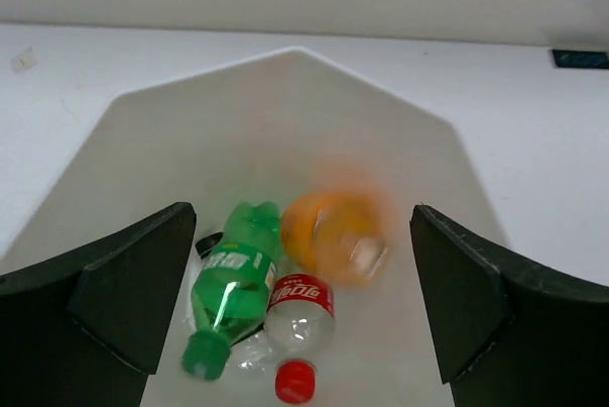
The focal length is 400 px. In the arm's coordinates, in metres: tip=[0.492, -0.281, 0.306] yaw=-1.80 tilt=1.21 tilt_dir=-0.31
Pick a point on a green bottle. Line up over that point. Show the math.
Green bottle: pixel (234, 286)
Where the gripper would land: (255, 269)
Error right in the picture: about -0.023 m
Error up in the picture: about -0.022 m
Picture right, in the arm's axes = (cos(yaw), sin(yaw)) = (cos(-1.80), sin(-1.80)) = (-0.227, -0.974)
Picture up, in the arm's axes = (-sin(yaw), cos(yaw)) = (0.974, -0.227)
Move = error right * picture right + error up * picture up = -0.023 * (-0.227, -0.974) + (-0.022) * (0.974, -0.227) = (-0.016, 0.027) m
Goal = tip + move = (0.492, -0.281) + (-0.016, 0.027) = (0.476, -0.254) m
Distance to move = sqrt((-0.016)^2 + 0.027^2) = 0.031 m
Lined up before moving (within 0.02 m)? 0.031 >= 0.02, so no
